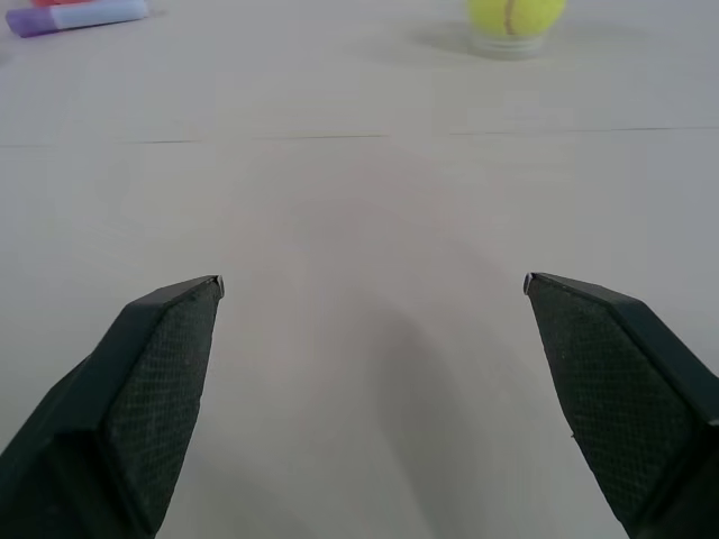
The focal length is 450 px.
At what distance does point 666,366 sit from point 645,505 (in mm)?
21

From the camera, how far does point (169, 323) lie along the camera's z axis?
73mm

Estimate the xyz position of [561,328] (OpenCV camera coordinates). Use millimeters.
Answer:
(41, 12, 88)

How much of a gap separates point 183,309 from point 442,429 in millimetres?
77

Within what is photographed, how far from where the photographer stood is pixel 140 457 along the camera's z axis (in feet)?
0.206

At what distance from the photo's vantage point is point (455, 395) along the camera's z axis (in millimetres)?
126

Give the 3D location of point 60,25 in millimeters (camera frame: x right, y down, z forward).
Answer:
(-270, -225, 404)

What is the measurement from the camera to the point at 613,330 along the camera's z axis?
2.74 inches

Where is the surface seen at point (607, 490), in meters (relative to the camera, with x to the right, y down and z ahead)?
(0.041, 0.036, 0.071)

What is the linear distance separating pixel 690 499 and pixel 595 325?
27mm

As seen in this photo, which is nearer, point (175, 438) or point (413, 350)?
point (175, 438)

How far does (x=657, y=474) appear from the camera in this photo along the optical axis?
0.200ft

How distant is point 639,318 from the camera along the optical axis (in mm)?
69

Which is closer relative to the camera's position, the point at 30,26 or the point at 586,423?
the point at 586,423

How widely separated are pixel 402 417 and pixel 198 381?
0.060 meters

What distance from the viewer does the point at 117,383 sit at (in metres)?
0.059

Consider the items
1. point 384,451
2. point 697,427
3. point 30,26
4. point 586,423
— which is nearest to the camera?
point 697,427

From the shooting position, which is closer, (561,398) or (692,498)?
(692,498)

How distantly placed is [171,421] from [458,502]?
0.072 meters

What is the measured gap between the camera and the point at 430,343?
0.452ft

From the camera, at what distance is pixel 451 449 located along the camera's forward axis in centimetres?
11.6

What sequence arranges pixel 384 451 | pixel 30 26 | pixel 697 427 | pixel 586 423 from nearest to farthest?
pixel 697 427 → pixel 586 423 → pixel 384 451 → pixel 30 26

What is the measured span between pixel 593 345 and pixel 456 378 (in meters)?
0.058
